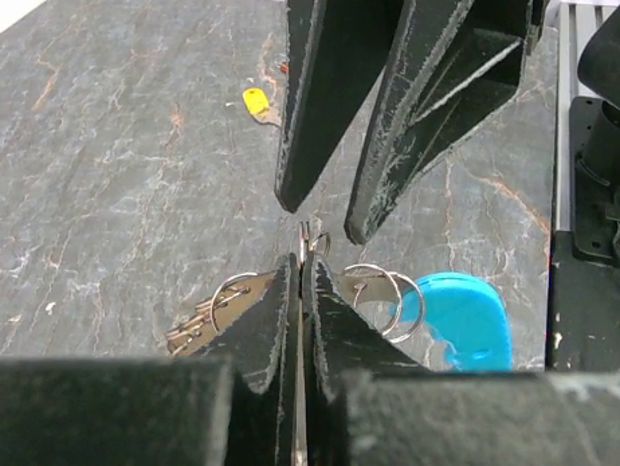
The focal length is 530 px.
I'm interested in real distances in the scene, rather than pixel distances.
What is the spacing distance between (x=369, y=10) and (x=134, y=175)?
1.198 ft

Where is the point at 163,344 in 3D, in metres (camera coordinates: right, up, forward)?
(-0.103, -0.078, 0.374)

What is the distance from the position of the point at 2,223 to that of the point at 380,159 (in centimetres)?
42.4

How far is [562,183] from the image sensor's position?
1.453 feet

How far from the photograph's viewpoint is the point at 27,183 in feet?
1.61

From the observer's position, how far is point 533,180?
1.482 feet

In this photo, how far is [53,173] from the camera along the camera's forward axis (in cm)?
49.6

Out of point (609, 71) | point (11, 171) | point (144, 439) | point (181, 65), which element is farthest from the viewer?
point (181, 65)

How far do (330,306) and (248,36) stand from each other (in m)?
0.59

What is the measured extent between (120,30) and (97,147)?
23.7cm

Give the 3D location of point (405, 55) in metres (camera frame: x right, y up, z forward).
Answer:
(0.026, 0.047, 0.138)

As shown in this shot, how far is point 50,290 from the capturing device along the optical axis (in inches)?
16.14

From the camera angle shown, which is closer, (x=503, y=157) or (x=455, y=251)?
(x=455, y=251)

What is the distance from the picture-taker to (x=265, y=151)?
1.631ft

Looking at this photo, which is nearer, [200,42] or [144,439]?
[144,439]

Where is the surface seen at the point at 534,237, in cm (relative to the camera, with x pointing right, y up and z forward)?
(17.6, -0.3, 41.3)

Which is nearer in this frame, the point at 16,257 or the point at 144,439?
the point at 144,439

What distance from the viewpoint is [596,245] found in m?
0.39

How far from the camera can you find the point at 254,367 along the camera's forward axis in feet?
0.26

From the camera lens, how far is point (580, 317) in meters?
0.36

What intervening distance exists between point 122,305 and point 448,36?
1.093 ft

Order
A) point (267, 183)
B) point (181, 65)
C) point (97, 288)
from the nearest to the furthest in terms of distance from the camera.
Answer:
point (97, 288)
point (267, 183)
point (181, 65)

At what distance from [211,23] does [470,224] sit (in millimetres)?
439
